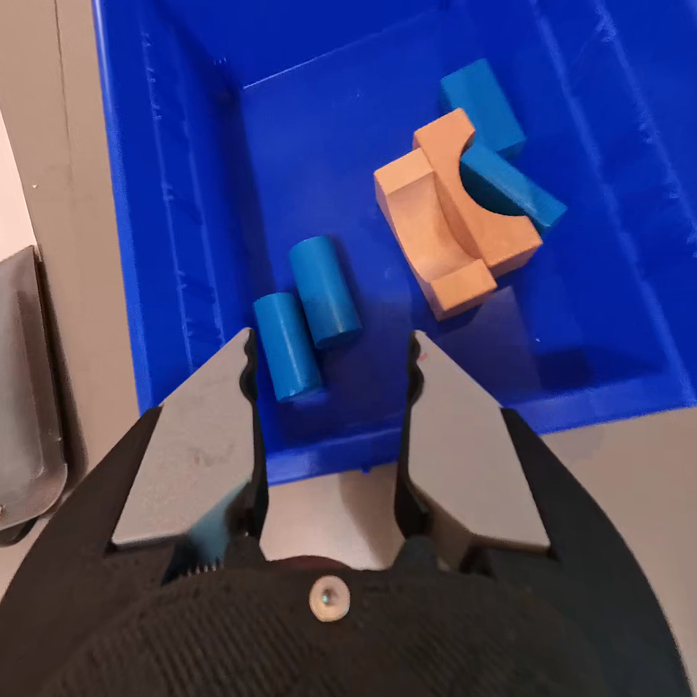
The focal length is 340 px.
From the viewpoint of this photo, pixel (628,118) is 14.3 centimeters away.
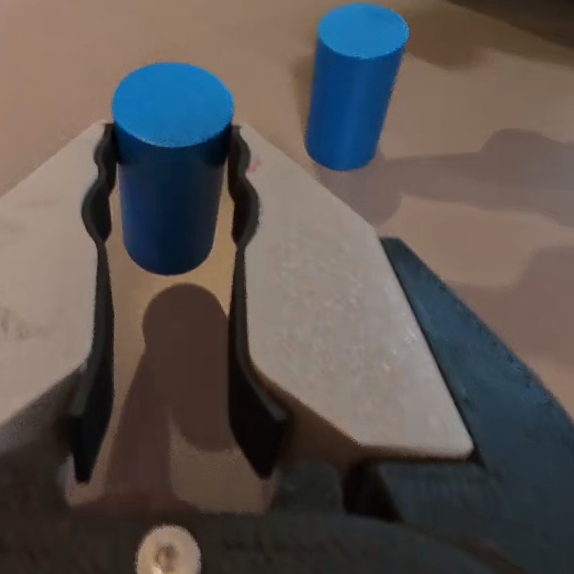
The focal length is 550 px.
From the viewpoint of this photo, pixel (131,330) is 19.6 centimeters away.
